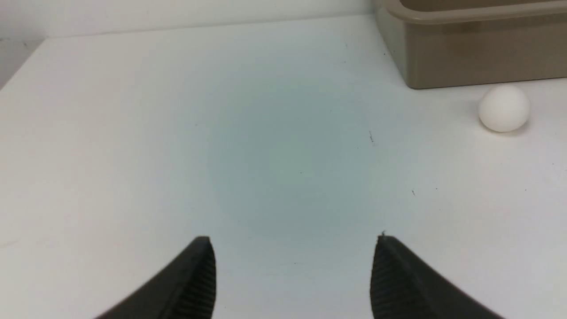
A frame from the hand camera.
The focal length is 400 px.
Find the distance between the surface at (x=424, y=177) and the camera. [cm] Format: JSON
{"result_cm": 32.1}

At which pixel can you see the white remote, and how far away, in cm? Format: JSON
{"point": null, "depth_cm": null}

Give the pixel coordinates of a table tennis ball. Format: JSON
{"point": [504, 108]}

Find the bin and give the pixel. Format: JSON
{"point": [478, 58]}

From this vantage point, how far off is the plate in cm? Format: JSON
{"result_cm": null}

